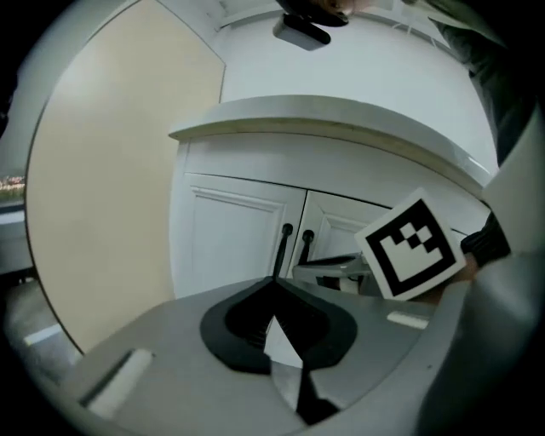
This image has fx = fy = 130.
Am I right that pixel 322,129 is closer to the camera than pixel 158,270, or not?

yep

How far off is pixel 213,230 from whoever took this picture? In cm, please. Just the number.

26.5

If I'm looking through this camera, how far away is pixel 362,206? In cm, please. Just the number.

18.1

